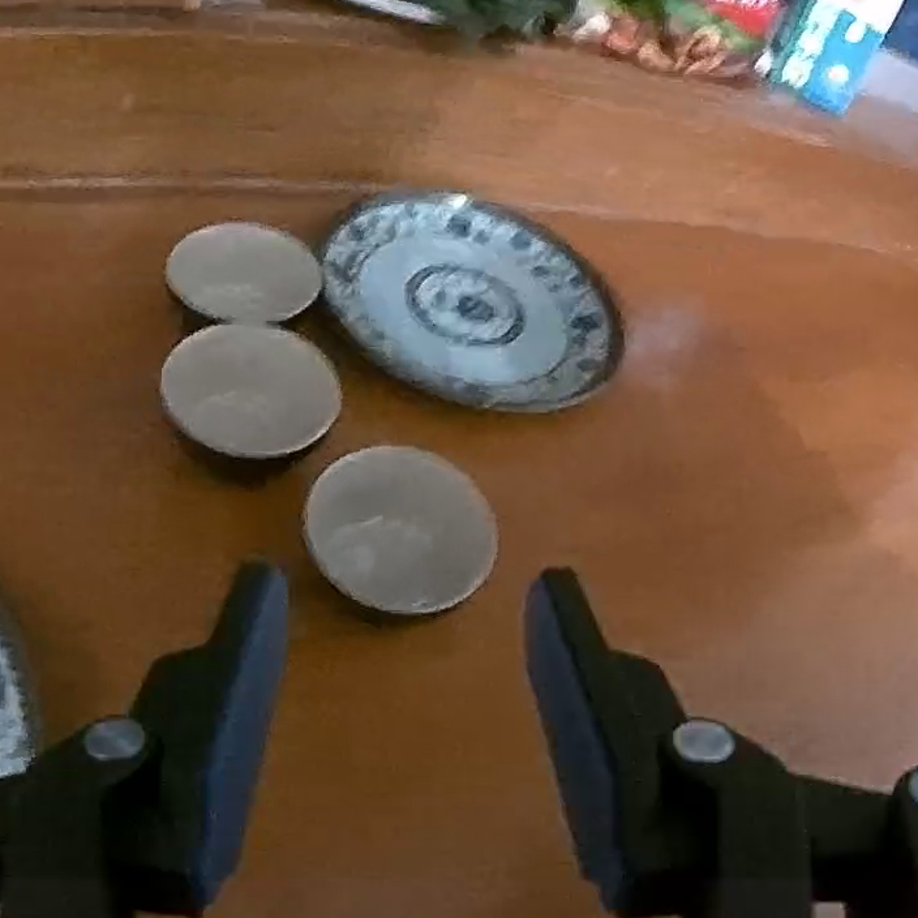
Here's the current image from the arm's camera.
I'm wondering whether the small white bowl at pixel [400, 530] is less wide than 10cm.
yes

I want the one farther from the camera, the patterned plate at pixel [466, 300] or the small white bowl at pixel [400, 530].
the patterned plate

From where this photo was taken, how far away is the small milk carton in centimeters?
45.8cm

